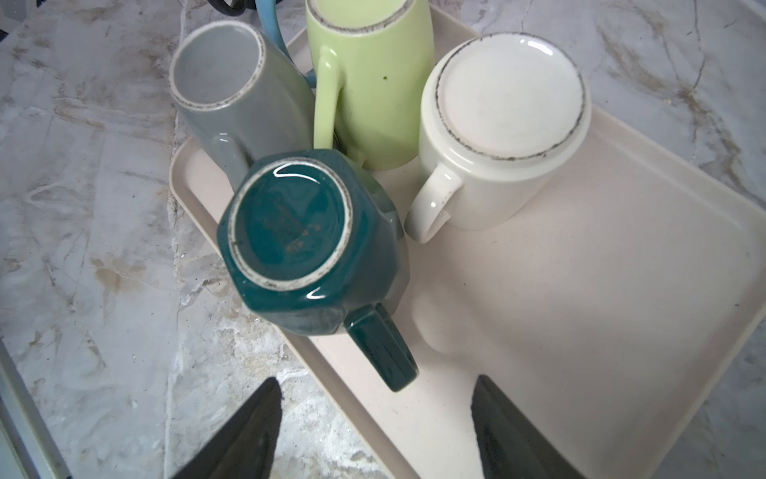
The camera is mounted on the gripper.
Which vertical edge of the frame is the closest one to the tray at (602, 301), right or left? right
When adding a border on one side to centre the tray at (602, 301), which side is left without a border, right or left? left
